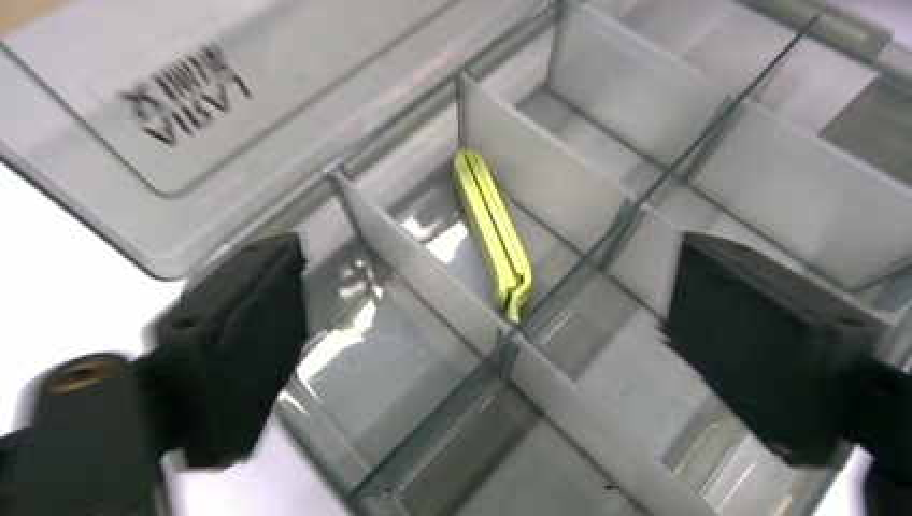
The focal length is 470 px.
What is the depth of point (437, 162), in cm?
17.5
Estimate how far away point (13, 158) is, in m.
0.185
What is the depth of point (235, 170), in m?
0.178
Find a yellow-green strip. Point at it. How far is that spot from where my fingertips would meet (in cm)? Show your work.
Where the fingertips would meet: pixel (497, 266), depth ≈ 11.2 cm
Yellow-green strip: pixel (491, 228), depth ≈ 14.8 cm
Forward = object depth - fingertip depth = 14.8 - 11.2 = 3.6 cm
Right of the fingertips ≈ 0.1 cm
Down from the fingertips ≈ -1.1 cm
Distance = √(forward² + right² + down²) = √(3.6² + 0.1² + (-1.1)²) = 3.8 cm
